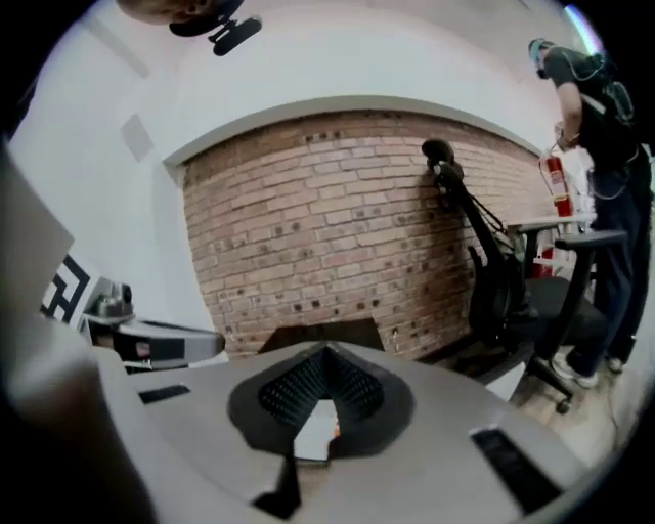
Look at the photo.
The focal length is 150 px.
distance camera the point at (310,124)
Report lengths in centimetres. Close to 62.0 centimetres.
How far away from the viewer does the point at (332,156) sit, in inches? About 25.3 inches.
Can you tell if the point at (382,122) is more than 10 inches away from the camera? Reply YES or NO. YES.
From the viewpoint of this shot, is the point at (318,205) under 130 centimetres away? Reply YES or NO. YES.
